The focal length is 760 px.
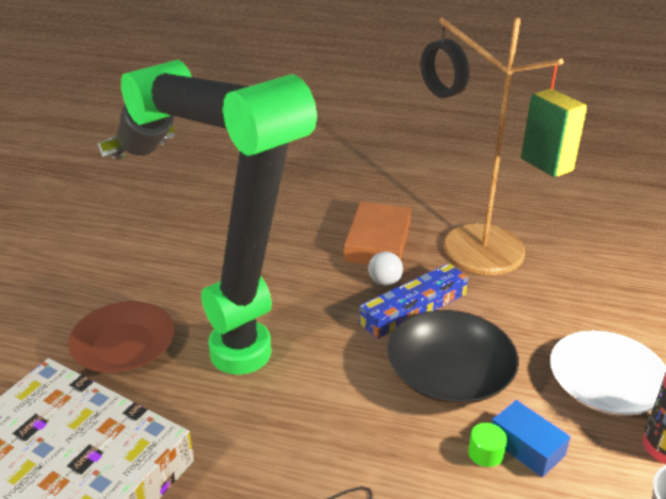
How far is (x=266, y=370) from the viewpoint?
113.5 centimetres

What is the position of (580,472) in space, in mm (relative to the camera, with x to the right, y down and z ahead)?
(317, 284, 996)

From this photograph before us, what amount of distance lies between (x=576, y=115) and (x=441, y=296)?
352 millimetres

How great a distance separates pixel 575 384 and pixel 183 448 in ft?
1.829

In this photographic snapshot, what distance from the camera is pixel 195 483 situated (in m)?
0.973

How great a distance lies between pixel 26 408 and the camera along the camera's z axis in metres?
0.994

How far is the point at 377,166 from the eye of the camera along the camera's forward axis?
5.323 feet

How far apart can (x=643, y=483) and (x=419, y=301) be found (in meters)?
0.401

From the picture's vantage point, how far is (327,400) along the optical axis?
1.088m

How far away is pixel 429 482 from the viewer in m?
0.980

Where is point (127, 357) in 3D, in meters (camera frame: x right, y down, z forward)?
(-0.310, 0.162, 1.149)

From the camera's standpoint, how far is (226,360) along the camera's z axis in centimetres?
110.9

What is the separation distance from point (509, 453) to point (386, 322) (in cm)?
27.1

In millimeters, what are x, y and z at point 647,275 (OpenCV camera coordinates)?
(539, 44, 1326)

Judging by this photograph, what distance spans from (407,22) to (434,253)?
1196mm

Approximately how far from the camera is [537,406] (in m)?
1.084

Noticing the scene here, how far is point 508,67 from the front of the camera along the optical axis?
117.0cm
